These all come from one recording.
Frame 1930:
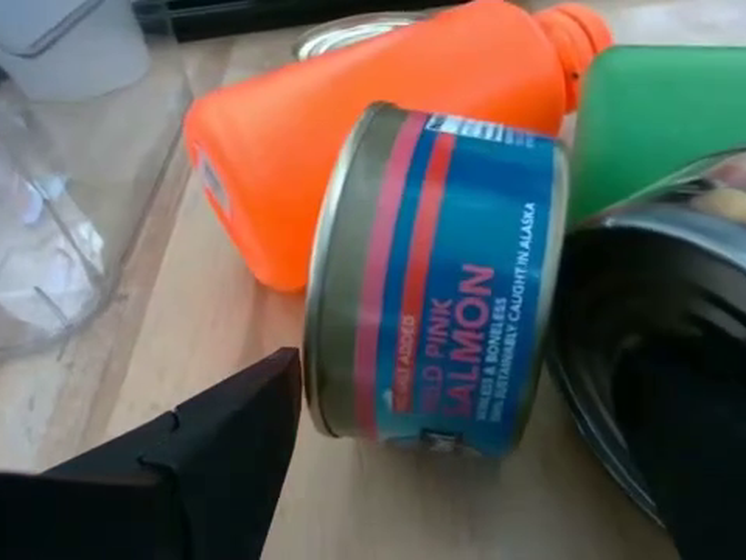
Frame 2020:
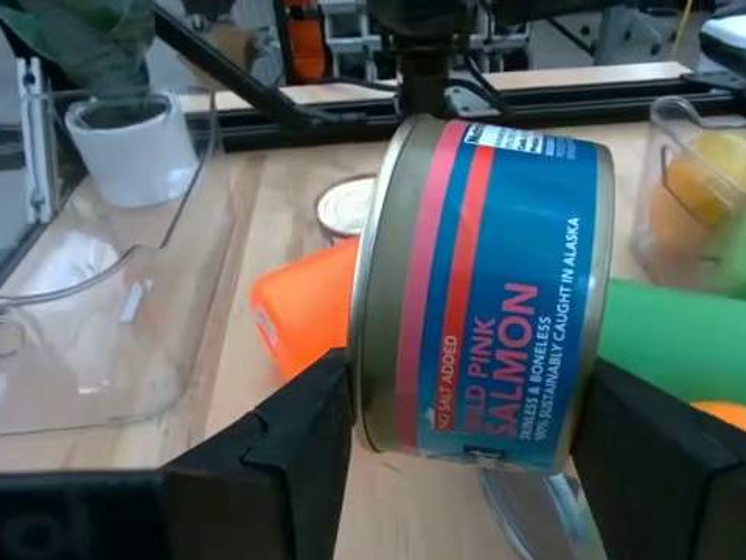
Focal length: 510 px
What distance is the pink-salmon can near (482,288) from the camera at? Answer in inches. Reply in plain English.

It's 3 inches away.

